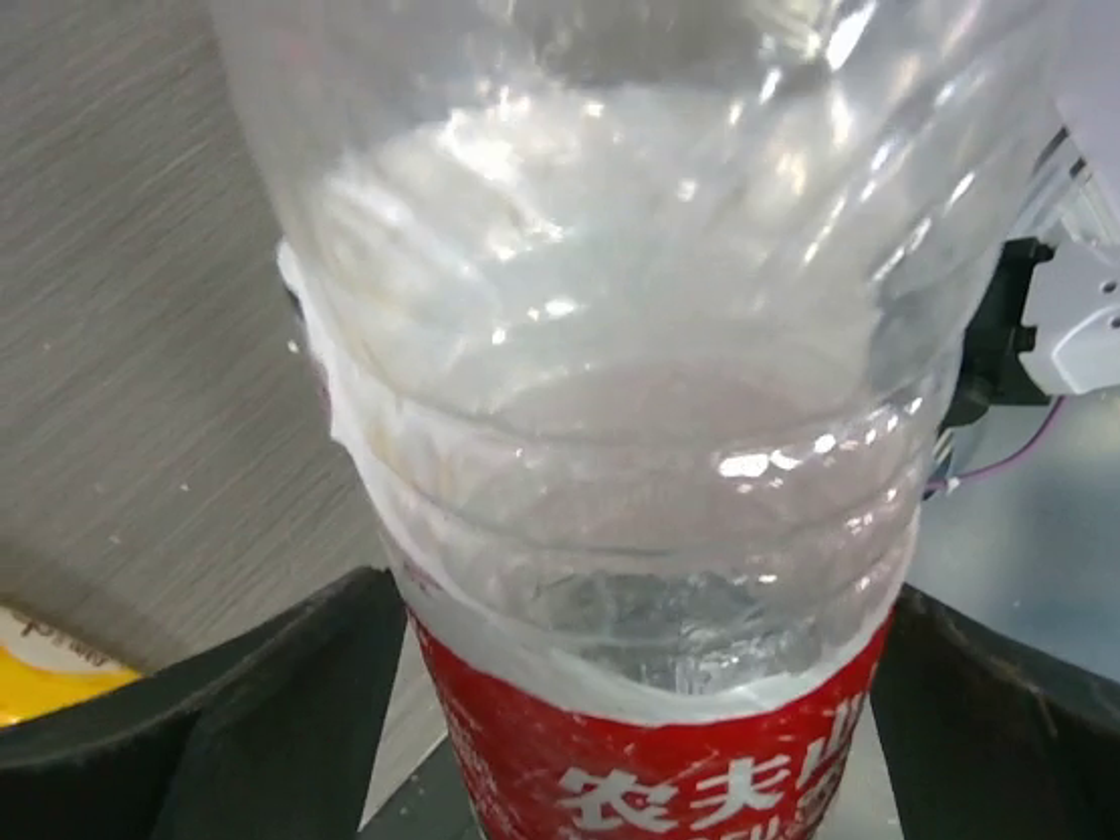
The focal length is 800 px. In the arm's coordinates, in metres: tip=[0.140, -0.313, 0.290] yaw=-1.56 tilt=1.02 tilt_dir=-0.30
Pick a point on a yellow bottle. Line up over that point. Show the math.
Yellow bottle: at (51, 671)
Where the gripper would land: (387, 562)
Gap right in the picture ≈ -0.127 m
Gap up in the picture ≈ -0.039 m
Picture right, in the arm's axes = (cos(yaw), sin(yaw)) = (cos(-1.56), sin(-1.56)) = (0.011, -1.000)
Picture up, in the arm's axes = (-sin(yaw), cos(yaw)) = (1.000, 0.011)
Move = gap right × picture right + gap up × picture up = -0.127 × (0.011, -1.000) + (-0.039) × (1.000, 0.011) = (-0.040, 0.127) m
New position = tip + move = (0.140, -0.313) + (-0.040, 0.127) = (0.100, -0.186) m
Length of the move = √((-0.040)² + 0.127²) = 0.133 m
Lined up before moving (within 0.02 m)? 0.133 ≥ 0.02, so no
